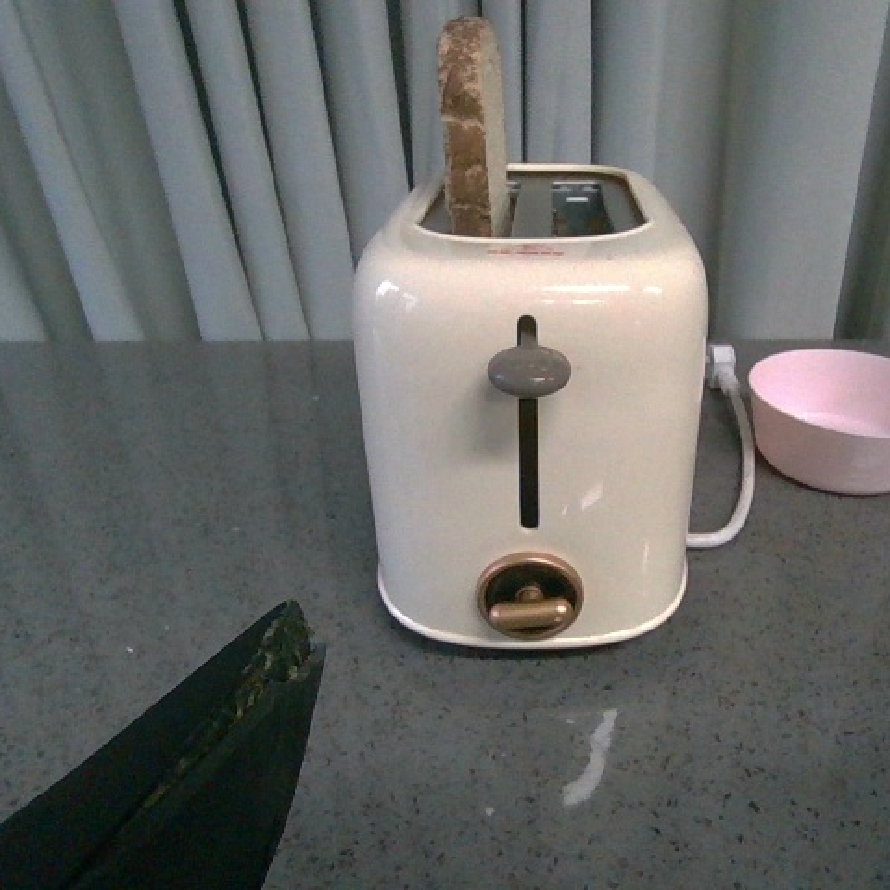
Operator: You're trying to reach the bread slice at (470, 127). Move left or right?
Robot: left
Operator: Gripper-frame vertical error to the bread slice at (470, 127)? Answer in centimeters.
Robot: 3.7 up
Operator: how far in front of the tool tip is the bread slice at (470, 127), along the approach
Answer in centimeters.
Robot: 23.0
